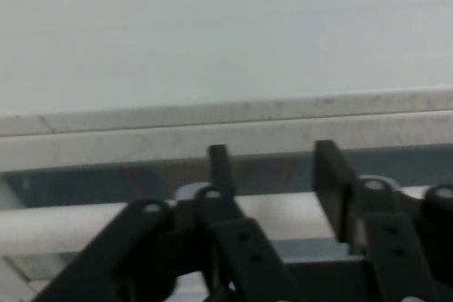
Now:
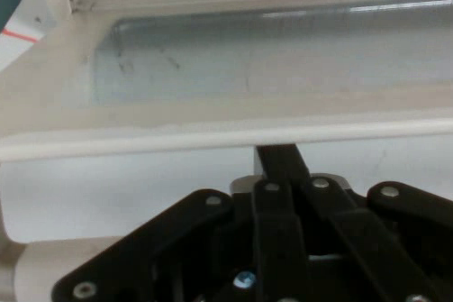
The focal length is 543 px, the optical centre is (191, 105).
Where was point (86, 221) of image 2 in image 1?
out of view
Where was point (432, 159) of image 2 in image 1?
out of view
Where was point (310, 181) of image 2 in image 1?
on the gripper
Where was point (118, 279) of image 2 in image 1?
on the gripper
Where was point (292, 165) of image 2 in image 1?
on the gripper
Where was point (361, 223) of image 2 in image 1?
on the gripper
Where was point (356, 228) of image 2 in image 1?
on the gripper
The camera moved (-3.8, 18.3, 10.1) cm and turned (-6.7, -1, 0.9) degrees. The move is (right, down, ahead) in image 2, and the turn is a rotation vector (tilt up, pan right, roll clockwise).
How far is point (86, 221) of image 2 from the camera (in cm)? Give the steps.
In image 1: out of view, so can't triangulate
Depth ≈ 37.6 cm
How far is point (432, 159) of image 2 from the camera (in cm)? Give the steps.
In image 1: out of view, so can't triangulate
Depth ≈ 38.4 cm
